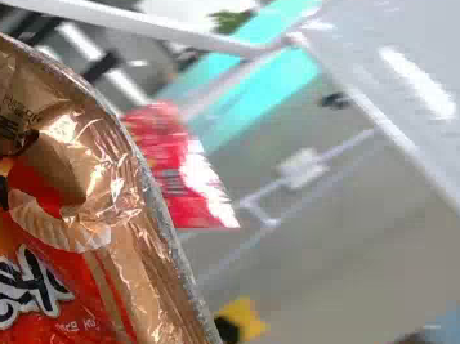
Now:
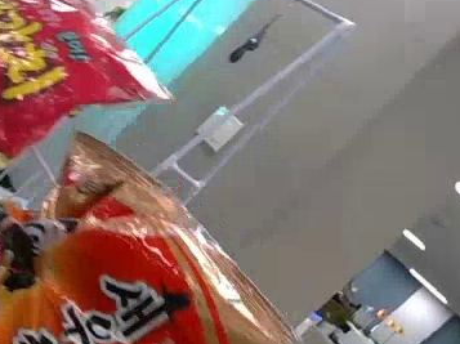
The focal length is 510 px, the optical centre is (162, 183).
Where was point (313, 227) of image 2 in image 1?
[380, 277]
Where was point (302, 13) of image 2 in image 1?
hidden
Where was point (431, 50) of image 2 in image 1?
out of view
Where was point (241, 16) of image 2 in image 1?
hidden
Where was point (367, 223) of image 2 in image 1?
[439, 280]
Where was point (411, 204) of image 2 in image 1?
out of view
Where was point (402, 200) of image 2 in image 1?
out of view
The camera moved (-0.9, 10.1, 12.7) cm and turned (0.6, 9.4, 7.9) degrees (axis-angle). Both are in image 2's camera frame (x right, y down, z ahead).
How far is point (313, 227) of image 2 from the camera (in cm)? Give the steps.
Match in image 1: (380, 277)
Lens distortion: small
Corrected for the turn = (380, 277) rotated by (-0.6, -9.4, -7.9) degrees = (298, 254)
Parallax in y = 254 - 227 = 27 px
Pixels from centre = 254 - 183 = 71 px
Depth = (focal length * move down - pixels from centre * move ahead) / parallax = (510 * 10.1 - 71 * 12.7) / 27 = (5151 - 901.7) / 27 = 4249.3 / 27 = 157.4 cm
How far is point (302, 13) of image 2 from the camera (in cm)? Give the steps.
Match in image 1: hidden, so can't triangulate
Estimated depth: about 163.0 cm
